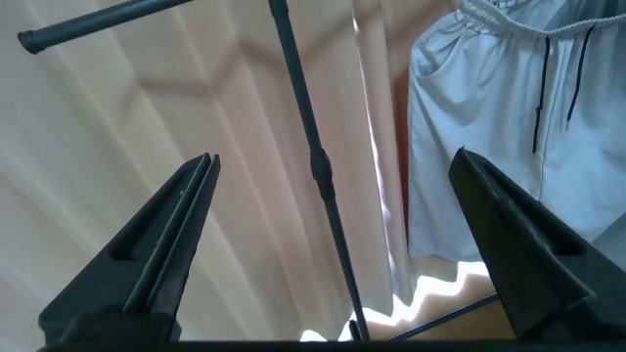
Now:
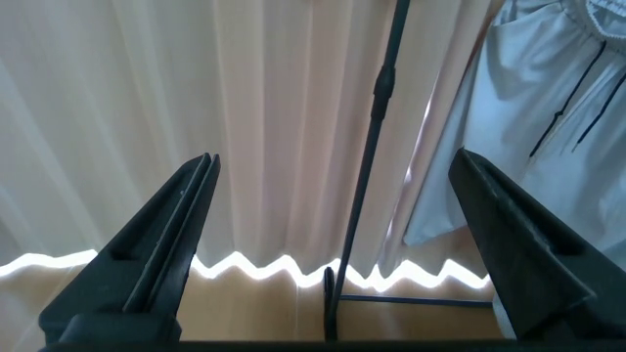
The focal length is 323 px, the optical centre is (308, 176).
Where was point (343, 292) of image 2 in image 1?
[373, 337]
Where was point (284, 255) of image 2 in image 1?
[305, 331]
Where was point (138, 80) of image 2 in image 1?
[79, 247]
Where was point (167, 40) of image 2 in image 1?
[91, 201]
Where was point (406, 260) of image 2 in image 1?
[420, 276]
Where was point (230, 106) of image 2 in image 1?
hidden
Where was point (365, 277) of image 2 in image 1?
[389, 314]
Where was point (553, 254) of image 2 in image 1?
on the gripper
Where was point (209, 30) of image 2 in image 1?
[130, 171]
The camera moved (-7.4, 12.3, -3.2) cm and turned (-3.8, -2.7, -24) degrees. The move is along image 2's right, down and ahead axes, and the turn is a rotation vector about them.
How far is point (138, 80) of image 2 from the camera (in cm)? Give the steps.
Match in image 1: (79, 247)
Lens distortion: small
Corrected for the turn = (79, 247) rotated by (3.8, 2.7, 24) degrees = (97, 131)
Disparity in y = 131 - 80 = 51 px
Pixels from centre = 131 - 176 = -45 px
Depth = (focal length * move down - pixels from centre * move ahead) / disparity = (323 * 12.3 - (-45) * (-3.2)) / 51 = (3972.9 - 144) / 51 = 3828.9 / 51 = 75.1 cm
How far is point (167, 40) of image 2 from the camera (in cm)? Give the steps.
Match in image 1: (91, 201)
Lens distortion: small
Corrected for the turn = (91, 201) rotated by (3.8, 2.7, 24) degrees = (123, 95)
Disparity in y = 95 - 40 = 55 px
Pixels from centre = 95 - 176 = -81 px
Depth = (focal length * move down - pixels from centre * move ahead) / disparity = (323 * 12.3 - (-81) * (-3.2)) / 55 = (3972.9 - 259.2) / 55 = 3713.7 / 55 = 67.5 cm
